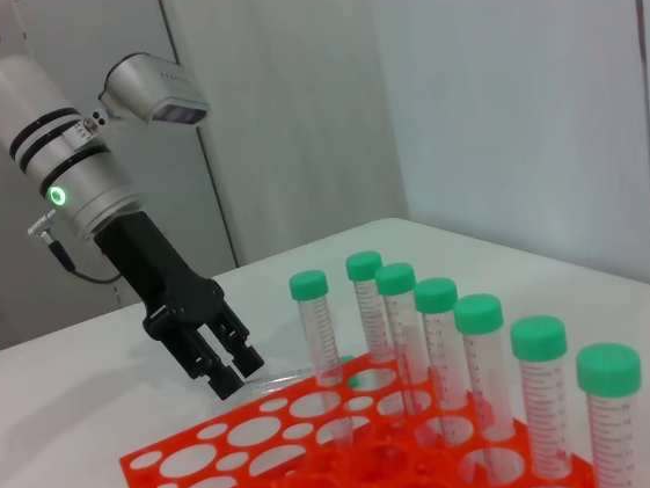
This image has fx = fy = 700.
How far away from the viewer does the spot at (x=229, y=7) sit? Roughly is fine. 1.6 m
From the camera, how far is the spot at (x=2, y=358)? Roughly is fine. 0.7 m
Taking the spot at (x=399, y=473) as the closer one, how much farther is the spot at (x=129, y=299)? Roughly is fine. 1.8 m
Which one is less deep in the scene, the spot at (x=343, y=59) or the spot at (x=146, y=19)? the spot at (x=343, y=59)
